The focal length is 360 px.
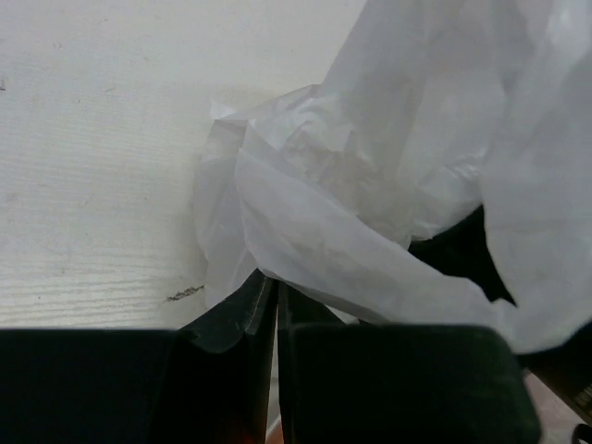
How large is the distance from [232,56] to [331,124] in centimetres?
16.9

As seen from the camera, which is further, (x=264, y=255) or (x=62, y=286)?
(x=62, y=286)

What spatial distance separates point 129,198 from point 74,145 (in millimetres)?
48

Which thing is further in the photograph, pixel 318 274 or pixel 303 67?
pixel 303 67

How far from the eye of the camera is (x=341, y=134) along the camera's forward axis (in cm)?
18.3

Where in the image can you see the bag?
[370, 184]

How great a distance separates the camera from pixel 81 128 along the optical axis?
0.770 feet

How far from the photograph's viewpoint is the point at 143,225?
23.2cm

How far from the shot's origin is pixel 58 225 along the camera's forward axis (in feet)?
0.69

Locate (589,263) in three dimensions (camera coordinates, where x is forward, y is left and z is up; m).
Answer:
(0.107, -0.089, -0.011)

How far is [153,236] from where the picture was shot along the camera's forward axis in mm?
232

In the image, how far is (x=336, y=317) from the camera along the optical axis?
8.8 cm

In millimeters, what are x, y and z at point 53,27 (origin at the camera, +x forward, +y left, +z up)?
(248, 166, 139)

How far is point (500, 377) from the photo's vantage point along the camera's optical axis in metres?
0.03

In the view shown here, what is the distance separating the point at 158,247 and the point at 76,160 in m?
0.08

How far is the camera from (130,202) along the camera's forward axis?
0.765ft

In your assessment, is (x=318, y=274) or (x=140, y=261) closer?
(x=318, y=274)
